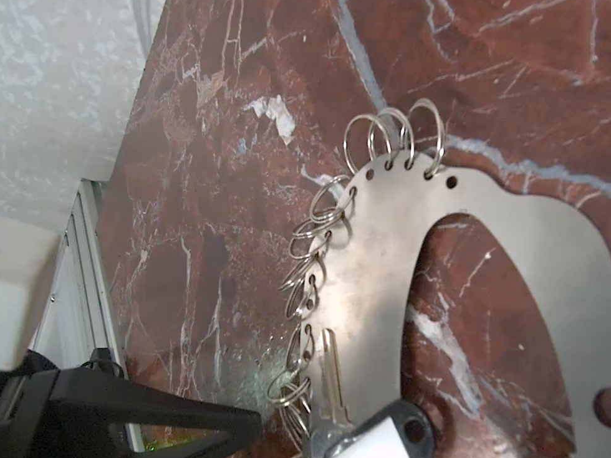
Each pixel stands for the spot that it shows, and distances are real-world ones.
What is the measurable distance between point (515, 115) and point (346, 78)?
84 millimetres

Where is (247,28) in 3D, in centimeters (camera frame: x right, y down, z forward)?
(-3.0, -10.7, 26.5)

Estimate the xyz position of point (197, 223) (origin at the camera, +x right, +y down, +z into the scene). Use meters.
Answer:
(-0.066, -0.002, 0.284)

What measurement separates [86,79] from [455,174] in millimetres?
453

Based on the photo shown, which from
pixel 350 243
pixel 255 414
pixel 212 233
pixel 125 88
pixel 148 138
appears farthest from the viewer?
pixel 125 88

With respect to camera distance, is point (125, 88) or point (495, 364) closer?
point (495, 364)

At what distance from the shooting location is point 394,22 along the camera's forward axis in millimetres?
170

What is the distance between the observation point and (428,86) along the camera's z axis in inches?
5.94

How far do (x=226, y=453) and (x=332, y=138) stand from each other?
141mm

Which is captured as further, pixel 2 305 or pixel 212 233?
pixel 212 233

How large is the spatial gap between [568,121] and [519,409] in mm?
76

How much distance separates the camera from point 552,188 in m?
0.11

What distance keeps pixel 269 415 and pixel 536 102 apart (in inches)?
6.42

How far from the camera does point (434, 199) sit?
139 mm

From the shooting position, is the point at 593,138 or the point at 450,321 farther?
the point at 450,321

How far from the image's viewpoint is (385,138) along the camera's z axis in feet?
0.54

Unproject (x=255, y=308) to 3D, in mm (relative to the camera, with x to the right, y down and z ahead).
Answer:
(-24, 38, 218)

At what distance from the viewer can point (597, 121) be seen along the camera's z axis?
10.3 centimetres

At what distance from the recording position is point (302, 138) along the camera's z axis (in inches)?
8.15

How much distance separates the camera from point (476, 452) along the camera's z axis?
11.3 cm

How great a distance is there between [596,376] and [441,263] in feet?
0.18

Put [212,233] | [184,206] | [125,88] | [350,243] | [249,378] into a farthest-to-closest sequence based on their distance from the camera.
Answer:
[125,88]
[184,206]
[212,233]
[249,378]
[350,243]

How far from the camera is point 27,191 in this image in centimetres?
52.5
